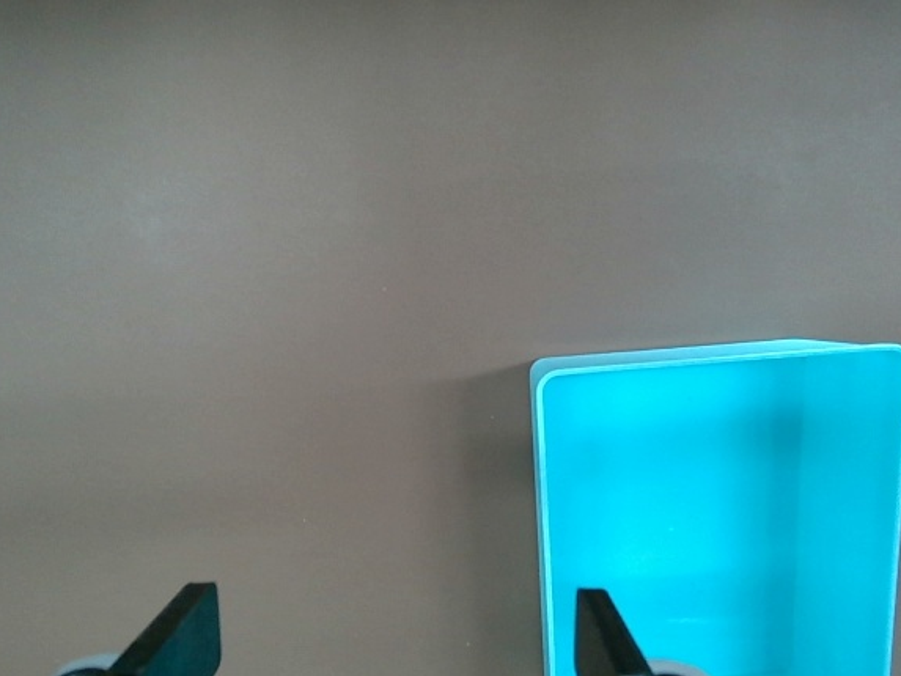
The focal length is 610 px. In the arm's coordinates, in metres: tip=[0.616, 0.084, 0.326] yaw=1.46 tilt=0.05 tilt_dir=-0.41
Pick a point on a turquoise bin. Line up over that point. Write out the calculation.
Turquoise bin: at (719, 483)
Where the gripper would land: (431, 386)
Error right in the picture ≈ 0.240 m
Error up in the picture ≈ -0.086 m
Picture right, in the arm's axes = (cos(yaw), sin(yaw)) = (cos(1.46), sin(1.46)) = (0.111, 0.994)
Picture up, in the arm's axes = (-sin(yaw), cos(yaw)) = (-0.994, 0.111)
Move = error right × picture right + error up × picture up = 0.240 × (0.111, 0.994) + (-0.086) × (-0.994, 0.111) = (0.112, 0.229) m
New position = tip + move = (0.616, 0.084) + (0.112, 0.229) = (0.728, 0.313) m
Distance to move = √(0.112² + 0.229²) = 0.255 m
Already lined up (within 0.02 m)? 0.255 ≥ 0.02, so no
